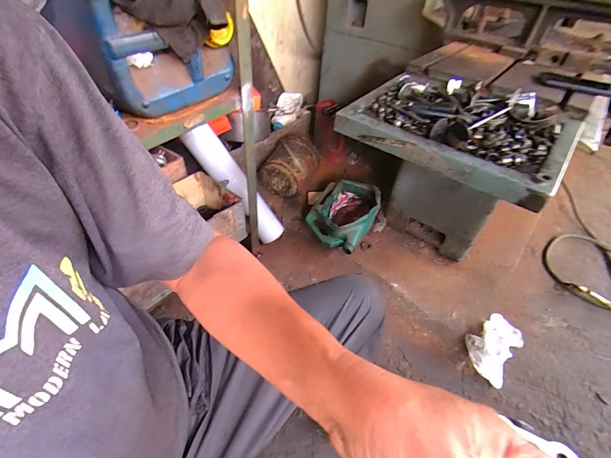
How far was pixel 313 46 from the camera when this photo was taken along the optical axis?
4.906 feet

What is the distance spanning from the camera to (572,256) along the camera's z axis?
1252 millimetres

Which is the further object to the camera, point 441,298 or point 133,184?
point 441,298

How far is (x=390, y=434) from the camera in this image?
0.152 metres

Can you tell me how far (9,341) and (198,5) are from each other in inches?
21.85

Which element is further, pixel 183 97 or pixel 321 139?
pixel 321 139

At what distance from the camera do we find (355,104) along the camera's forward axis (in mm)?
664

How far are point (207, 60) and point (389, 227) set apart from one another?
86.0cm

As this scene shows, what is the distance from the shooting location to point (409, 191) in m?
1.089

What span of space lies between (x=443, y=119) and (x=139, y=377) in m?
0.603

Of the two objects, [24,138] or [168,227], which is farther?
[168,227]

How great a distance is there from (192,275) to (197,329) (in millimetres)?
170

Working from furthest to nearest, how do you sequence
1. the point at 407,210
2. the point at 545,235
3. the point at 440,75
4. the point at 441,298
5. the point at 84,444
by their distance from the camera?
1. the point at 545,235
2. the point at 407,210
3. the point at 441,298
4. the point at 440,75
5. the point at 84,444

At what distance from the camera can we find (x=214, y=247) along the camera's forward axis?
301mm

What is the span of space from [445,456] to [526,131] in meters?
0.622

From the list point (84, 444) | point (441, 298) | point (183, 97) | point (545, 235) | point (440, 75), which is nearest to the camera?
point (84, 444)

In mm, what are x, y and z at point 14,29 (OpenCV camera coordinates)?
(-165, -113, 174)

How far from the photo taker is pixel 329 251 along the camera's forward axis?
115.0 cm

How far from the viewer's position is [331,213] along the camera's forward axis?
1231 mm

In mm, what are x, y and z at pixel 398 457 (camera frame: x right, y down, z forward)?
(45, 110, 148)

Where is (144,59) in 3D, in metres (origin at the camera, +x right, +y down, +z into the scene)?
(-0.279, -0.293, 0.532)

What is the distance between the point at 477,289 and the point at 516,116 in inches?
25.12

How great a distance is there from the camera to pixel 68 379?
20.7 centimetres
